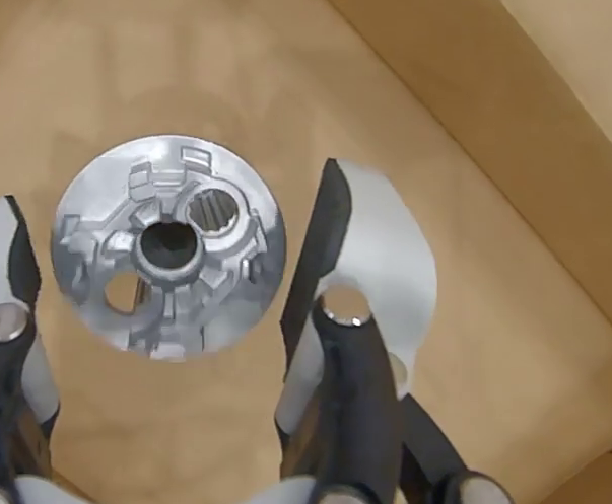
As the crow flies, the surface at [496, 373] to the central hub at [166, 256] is 162mm.
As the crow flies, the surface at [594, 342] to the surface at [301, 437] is 183mm.
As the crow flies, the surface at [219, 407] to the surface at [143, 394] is 31mm.
